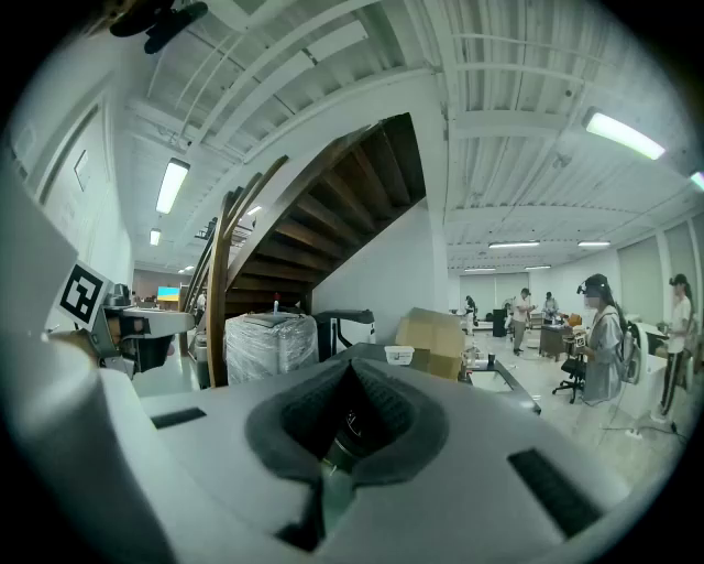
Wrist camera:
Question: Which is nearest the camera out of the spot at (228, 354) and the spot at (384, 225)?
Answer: the spot at (228, 354)

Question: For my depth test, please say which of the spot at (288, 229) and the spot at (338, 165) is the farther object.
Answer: the spot at (288, 229)

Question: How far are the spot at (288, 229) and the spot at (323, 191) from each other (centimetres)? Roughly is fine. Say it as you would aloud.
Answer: forty-three centimetres

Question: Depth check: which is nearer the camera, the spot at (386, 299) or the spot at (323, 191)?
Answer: the spot at (323, 191)

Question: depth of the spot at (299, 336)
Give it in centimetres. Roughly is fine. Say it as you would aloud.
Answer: one hundred nine centimetres

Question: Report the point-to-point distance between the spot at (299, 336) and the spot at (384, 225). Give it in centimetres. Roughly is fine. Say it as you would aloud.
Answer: one hundred sixty-one centimetres

